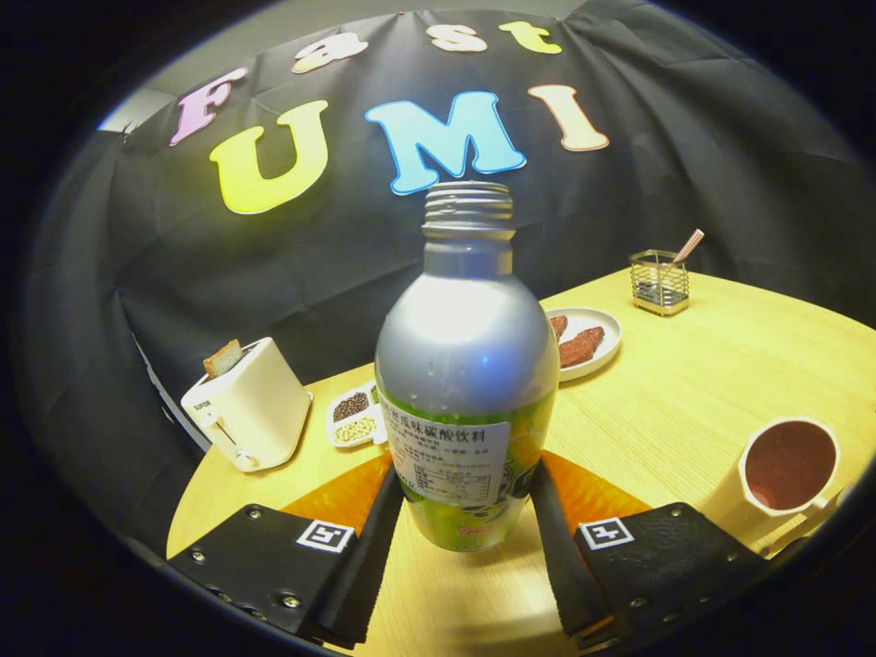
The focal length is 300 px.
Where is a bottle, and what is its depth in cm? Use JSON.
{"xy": [466, 379], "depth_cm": 7.6}
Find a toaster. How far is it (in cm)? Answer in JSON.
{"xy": [250, 415], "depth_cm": 29.3}
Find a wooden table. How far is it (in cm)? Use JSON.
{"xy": [681, 397], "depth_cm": 26.6}
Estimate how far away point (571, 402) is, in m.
0.33
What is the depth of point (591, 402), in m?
0.32
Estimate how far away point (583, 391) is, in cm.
33.7
